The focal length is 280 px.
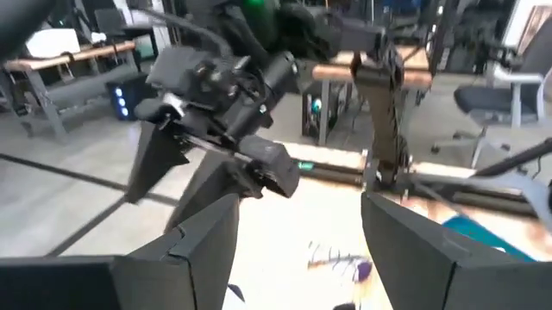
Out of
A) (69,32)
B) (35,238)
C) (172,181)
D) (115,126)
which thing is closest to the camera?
(35,238)

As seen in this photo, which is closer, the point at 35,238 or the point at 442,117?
the point at 35,238

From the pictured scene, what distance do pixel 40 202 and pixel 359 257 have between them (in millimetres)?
2448

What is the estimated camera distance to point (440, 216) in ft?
2.254

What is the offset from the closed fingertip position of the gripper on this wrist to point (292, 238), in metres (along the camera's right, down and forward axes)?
(0.025, 0.166, 0.536)

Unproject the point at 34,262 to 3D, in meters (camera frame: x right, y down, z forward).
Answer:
(-0.031, 0.013, 0.035)

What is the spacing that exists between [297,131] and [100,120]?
2428 mm

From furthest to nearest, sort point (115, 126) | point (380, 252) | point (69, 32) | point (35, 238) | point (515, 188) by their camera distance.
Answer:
point (115, 126) > point (69, 32) > point (35, 238) > point (515, 188) > point (380, 252)

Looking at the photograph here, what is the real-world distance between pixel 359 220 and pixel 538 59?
6.832 ft

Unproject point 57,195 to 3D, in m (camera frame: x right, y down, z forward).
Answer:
(-1.704, 0.294, 2.137)

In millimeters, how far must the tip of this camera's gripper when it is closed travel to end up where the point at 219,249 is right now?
41

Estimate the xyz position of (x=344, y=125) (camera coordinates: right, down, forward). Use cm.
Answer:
(66.6, -32.6, 278.8)

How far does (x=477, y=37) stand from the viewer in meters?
1.698

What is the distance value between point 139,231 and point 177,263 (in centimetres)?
200.3

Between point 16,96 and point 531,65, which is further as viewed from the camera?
point 16,96

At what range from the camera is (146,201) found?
80.63 inches

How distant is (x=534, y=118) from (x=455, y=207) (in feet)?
6.244

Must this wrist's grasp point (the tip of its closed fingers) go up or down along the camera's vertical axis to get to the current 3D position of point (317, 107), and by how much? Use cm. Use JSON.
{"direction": "up", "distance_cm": 50.5}

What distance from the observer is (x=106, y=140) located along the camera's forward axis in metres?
2.942

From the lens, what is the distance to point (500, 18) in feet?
12.635

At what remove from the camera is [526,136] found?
2558 millimetres

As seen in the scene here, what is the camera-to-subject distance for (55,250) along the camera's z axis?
1676 mm

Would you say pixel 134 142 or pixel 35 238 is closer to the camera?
pixel 35 238

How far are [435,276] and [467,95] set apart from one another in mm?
2657

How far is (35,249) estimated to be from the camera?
1684 mm

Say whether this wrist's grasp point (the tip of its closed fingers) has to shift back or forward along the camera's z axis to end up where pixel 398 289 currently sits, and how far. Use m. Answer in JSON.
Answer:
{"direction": "back", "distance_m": 0.029}

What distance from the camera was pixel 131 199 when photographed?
0.247 metres
